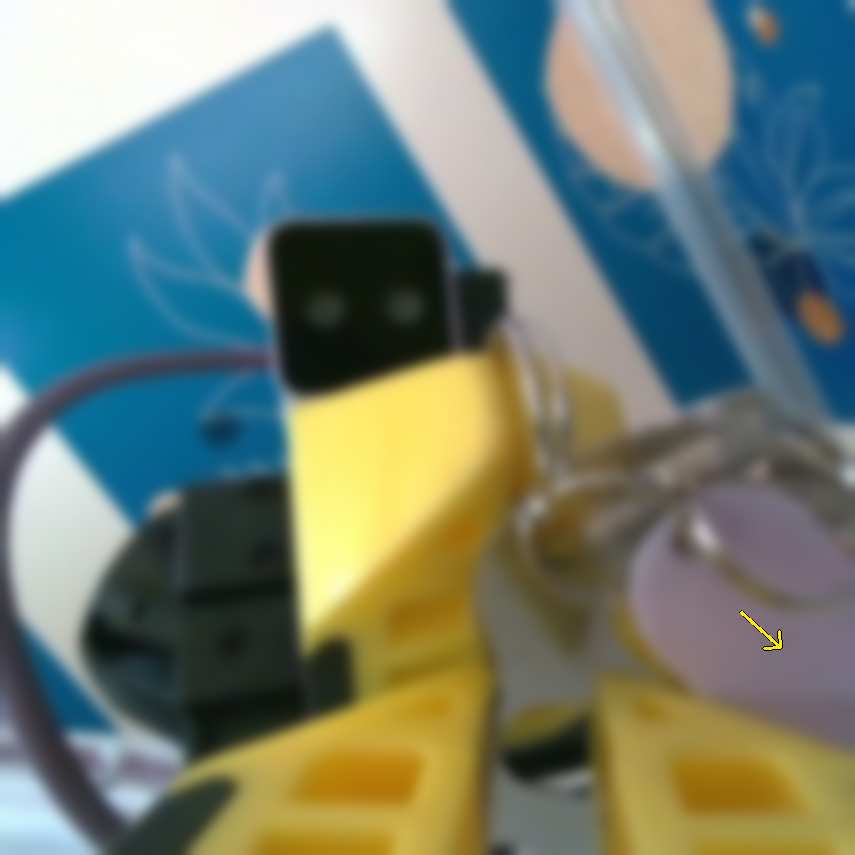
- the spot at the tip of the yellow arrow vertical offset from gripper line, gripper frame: up: 17 mm
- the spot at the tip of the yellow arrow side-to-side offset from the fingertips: right: 25 mm
